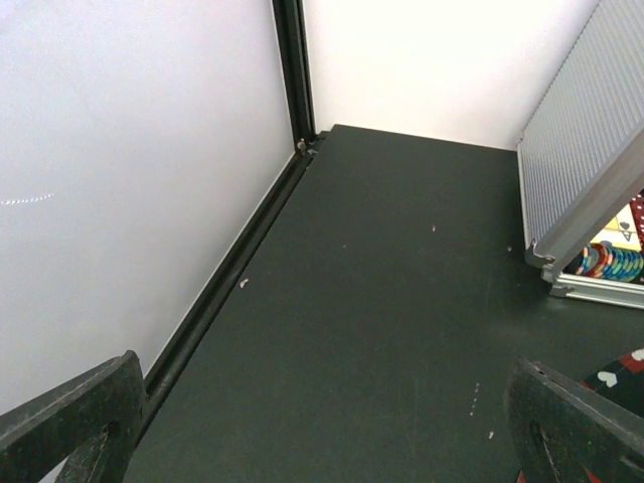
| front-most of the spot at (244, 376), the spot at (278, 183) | the spot at (244, 376) |
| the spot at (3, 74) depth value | 24 centimeters |
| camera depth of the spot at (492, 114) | 52 centimeters |
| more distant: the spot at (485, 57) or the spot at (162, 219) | the spot at (485, 57) |
